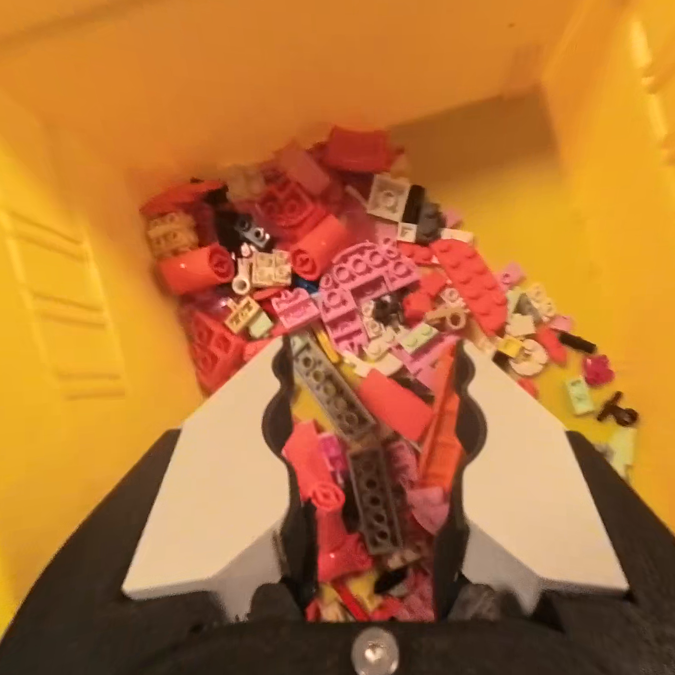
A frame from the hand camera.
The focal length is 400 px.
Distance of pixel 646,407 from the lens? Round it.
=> 0.15 meters
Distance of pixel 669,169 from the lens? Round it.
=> 0.13 meters
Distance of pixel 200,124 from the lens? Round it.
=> 0.17 meters
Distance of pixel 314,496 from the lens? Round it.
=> 0.16 meters
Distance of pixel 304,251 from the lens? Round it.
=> 0.17 meters
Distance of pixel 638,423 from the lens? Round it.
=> 0.16 meters
